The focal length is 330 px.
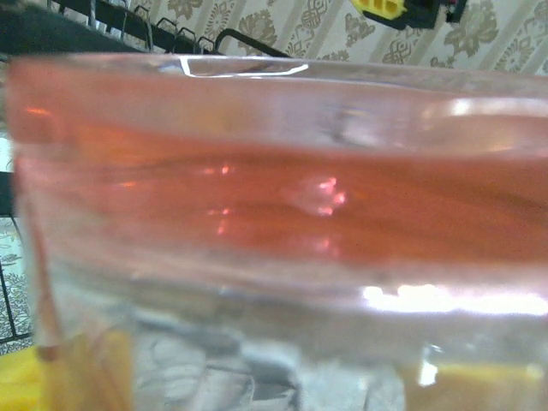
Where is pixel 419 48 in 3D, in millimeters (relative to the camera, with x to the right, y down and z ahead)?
(206, -228, 478)

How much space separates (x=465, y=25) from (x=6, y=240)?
61.8 cm

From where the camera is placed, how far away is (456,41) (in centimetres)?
46.4

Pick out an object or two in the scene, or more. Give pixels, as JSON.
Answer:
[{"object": "pink cup", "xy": [274, 197]}]

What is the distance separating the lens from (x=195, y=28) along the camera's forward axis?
0.558 meters

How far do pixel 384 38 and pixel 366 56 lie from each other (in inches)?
1.34

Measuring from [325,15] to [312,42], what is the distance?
0.041 metres

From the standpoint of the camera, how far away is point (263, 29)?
529 millimetres

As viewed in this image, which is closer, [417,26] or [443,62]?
[417,26]

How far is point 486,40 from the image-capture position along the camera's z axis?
0.455 meters

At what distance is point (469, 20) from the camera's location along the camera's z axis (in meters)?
0.454

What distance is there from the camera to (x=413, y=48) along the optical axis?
480 millimetres

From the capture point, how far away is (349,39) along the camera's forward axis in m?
0.500

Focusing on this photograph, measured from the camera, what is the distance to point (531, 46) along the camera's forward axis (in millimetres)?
444

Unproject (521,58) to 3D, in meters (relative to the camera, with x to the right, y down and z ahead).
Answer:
(0.334, -0.201, 0.450)

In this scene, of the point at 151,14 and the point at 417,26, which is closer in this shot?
the point at 417,26

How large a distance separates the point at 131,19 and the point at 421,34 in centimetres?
38.9

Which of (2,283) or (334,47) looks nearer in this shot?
(2,283)
